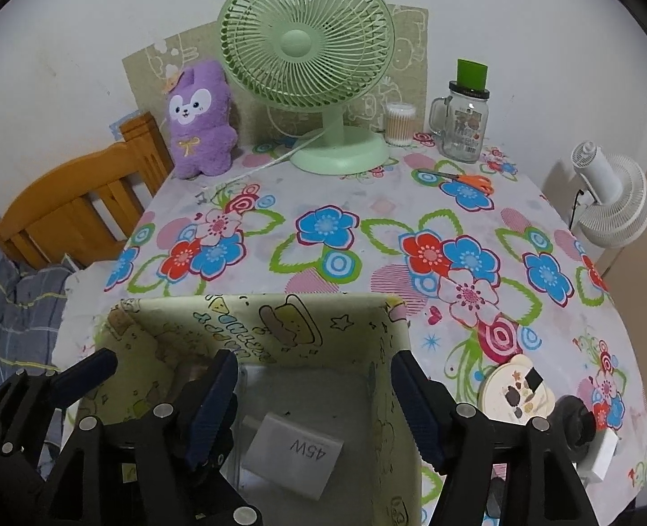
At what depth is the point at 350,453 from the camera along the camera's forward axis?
162 millimetres

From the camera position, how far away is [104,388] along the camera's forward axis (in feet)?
0.410

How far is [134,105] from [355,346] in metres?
0.624

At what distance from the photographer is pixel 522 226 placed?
1.034 ft

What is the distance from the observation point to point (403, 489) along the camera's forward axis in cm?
8.7

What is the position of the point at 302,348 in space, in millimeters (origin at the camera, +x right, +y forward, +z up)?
(-13, 176, -56)

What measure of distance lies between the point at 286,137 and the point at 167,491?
58.2 cm

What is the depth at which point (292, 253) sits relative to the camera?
0.307 m

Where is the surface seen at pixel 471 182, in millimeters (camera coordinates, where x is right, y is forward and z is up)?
(237, 385, 132)

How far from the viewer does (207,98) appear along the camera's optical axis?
0.383 metres

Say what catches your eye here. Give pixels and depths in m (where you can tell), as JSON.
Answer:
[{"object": "glass mug", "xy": [461, 119]}, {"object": "round cream lid", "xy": [517, 388], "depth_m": 0.175}, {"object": "swab tub", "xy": [400, 124], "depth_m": 0.445}, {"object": "white charger block", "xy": [293, 457], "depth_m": 0.141}, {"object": "yellow cartoon-print box", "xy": [270, 321], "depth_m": 0.158}, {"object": "purple plush", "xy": [201, 119], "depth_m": 0.392}]

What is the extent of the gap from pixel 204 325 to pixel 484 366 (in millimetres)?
228

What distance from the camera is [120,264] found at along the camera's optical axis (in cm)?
33.0

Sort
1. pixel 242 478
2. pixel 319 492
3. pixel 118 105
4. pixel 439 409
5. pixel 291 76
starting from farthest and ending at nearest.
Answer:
pixel 118 105, pixel 291 76, pixel 242 478, pixel 319 492, pixel 439 409

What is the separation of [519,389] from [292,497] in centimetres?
20.1

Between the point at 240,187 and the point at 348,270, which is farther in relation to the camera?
the point at 240,187

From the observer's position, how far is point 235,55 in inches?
10.34

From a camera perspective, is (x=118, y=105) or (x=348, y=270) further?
(x=118, y=105)
